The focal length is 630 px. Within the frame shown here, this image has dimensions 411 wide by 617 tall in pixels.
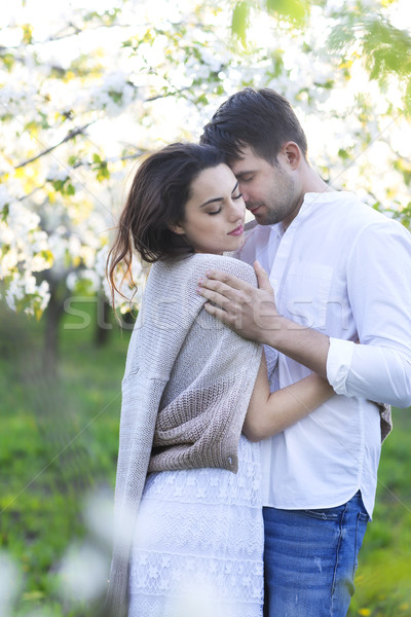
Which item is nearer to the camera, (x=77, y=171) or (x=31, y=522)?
(x=77, y=171)

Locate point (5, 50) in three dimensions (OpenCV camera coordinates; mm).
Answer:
(-987, -1271, 3090)

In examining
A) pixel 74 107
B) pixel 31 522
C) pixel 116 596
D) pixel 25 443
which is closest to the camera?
pixel 116 596

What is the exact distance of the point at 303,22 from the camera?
79 cm

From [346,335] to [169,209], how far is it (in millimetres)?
609

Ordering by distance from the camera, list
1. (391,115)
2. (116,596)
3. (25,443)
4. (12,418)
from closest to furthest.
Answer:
(116,596) → (391,115) → (25,443) → (12,418)

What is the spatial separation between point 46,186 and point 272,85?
1.22 m

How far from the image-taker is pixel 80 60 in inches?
128

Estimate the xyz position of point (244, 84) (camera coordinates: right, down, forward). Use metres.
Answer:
(0.17, -0.97, 2.71)

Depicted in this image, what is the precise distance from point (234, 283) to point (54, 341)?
8.83 metres

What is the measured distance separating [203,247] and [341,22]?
115 centimetres

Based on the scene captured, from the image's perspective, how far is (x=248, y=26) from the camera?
81 cm

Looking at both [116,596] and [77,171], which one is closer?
[116,596]

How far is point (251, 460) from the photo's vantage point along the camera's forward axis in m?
1.59

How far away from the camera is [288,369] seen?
1.69 metres

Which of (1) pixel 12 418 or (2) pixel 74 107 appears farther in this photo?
(1) pixel 12 418

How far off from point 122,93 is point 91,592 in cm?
211

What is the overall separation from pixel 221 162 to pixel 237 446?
82 centimetres

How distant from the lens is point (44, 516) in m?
4.17

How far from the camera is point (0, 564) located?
11.1 feet

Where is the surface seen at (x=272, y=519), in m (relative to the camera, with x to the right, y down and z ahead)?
(0.17, 0.54, 1.61)

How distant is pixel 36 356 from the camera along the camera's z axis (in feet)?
3.55

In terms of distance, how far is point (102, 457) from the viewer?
519 cm
